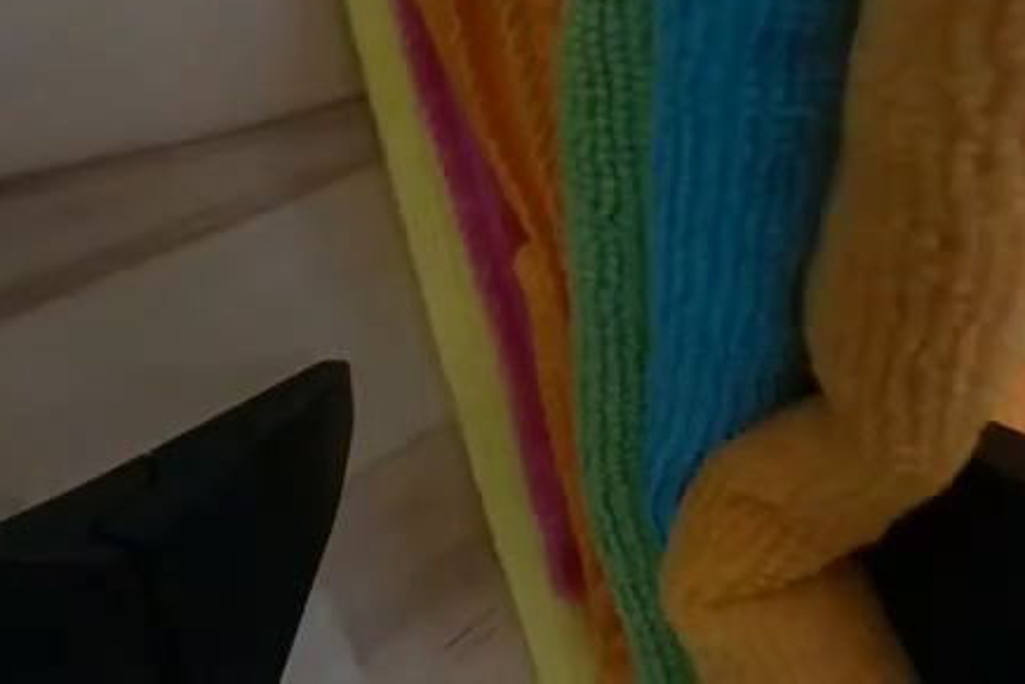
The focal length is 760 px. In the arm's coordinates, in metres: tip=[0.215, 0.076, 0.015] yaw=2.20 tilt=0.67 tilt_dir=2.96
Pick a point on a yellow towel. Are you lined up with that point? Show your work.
Yellow towel: at (459, 323)
Where the gripper would land if it went straight down: (561, 397)
Gap right in the picture ≈ -0.011 m
Gap up in the picture ≈ 0.012 m
Picture right, in the arm's axes = (cos(yaw), sin(yaw)) = (cos(2.20), sin(2.20)) = (-0.589, 0.808)
Picture up, in the arm's axes = (-sin(yaw), cos(yaw)) = (-0.808, -0.589)
Move = gap right × picture right + gap up × picture up = -0.011 × (-0.589, 0.808) + 0.012 × (-0.808, -0.589) = (-0.003, -0.016) m
Goal = tip + move = (0.215, 0.076) + (-0.003, -0.016) = (0.212, 0.060) m
Length of the move = √((-0.003)² + (-0.016)²) = 0.016 m
Lined up (within 0.02 m)? 0.016 < 0.02, so yes
